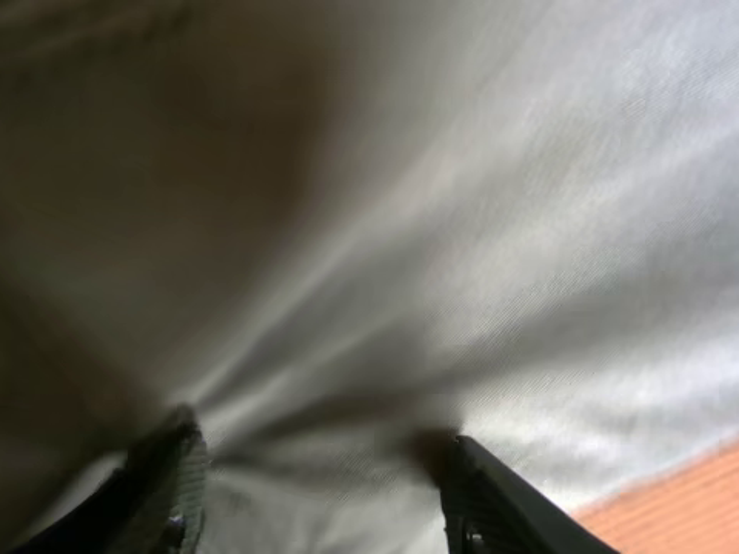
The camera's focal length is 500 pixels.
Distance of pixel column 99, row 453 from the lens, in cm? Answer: Roughly 10.0 centimetres
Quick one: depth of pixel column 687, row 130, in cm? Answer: Roughly 11.4 centimetres
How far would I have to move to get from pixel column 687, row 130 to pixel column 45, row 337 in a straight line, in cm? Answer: Roughly 13.8 centimetres
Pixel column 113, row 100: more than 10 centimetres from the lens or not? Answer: No
